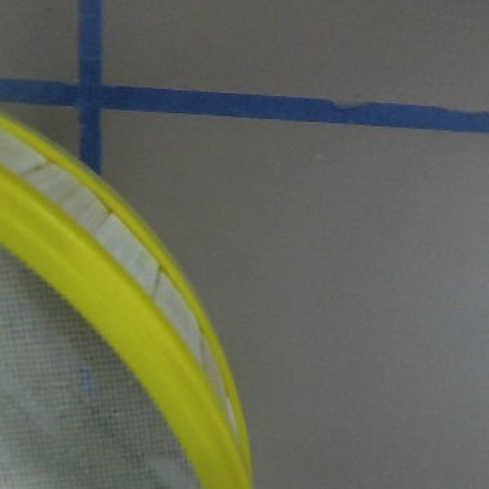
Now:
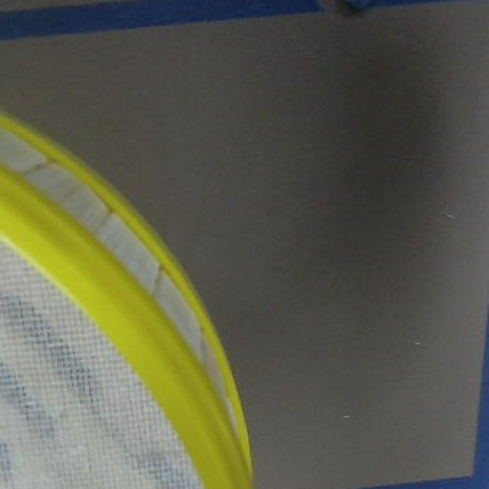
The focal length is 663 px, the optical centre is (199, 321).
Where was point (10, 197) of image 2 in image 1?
moved
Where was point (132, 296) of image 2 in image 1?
moved
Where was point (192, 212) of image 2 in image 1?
out of view
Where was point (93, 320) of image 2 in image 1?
moved
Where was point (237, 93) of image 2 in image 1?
out of view
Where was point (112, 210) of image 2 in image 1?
moved
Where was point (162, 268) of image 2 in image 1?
moved
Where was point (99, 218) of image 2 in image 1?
moved
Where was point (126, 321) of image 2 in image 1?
moved
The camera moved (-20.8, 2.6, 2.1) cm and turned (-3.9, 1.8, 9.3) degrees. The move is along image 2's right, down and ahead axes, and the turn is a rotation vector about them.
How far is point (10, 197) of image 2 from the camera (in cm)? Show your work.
In image 1: it moved, so can't triangulate
Depth by eye ≈ 10.5 cm
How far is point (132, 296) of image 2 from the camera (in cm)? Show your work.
In image 1: it moved, so can't triangulate
Depth by eye ≈ 11.2 cm
